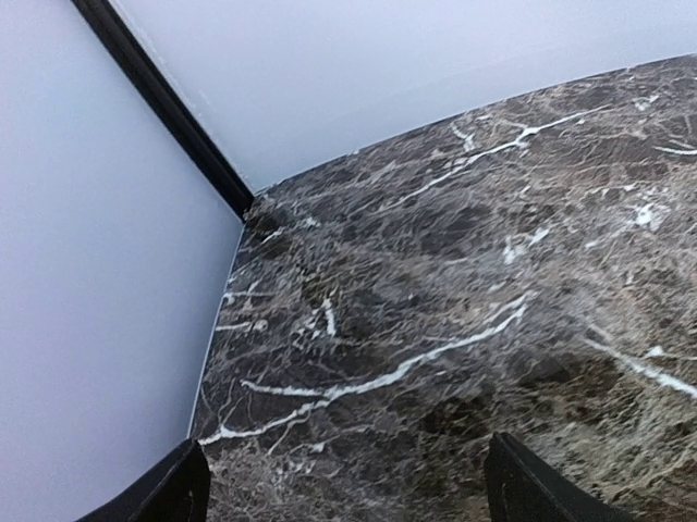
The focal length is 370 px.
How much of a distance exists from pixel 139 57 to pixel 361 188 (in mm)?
336

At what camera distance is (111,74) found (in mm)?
366

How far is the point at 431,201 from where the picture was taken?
336mm

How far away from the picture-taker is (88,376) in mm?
253

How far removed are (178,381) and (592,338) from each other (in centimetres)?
35.5

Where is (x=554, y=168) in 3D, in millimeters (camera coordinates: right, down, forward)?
(192, -85, 289)

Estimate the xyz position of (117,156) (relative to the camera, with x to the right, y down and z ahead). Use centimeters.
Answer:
(-25.0, -12.0, 35.7)

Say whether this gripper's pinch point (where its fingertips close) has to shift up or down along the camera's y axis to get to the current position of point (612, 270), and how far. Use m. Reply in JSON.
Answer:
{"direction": "up", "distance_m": 0.049}

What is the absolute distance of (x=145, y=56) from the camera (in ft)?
1.289

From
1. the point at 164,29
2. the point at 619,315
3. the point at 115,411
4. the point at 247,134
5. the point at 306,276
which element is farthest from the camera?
the point at 247,134

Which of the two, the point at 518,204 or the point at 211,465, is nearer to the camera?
the point at 211,465

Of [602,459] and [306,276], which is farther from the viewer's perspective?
[306,276]

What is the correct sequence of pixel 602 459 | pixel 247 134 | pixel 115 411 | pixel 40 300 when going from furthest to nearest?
pixel 247 134 > pixel 115 411 > pixel 40 300 > pixel 602 459

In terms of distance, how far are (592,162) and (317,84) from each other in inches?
12.98

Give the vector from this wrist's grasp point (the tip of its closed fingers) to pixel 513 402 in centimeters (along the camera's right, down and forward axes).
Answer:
(9.8, 2.7, 9.7)

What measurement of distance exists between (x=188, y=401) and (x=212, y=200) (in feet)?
0.940

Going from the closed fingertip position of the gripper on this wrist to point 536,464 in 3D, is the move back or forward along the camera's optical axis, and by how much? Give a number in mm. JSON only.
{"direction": "back", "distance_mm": 22}

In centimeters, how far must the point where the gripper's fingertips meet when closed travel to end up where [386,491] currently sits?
12.7

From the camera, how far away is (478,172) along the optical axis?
33.2cm

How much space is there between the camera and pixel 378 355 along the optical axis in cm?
25.6

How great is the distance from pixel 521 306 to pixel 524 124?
227 millimetres

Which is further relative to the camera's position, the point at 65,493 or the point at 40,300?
the point at 40,300

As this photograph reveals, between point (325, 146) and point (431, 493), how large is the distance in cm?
43.5

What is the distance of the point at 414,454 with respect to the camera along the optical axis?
19.7 cm

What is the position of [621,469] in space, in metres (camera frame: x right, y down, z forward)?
(0.145, 0.106, 0.133)

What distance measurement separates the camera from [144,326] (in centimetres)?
32.9

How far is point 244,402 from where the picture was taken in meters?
0.281
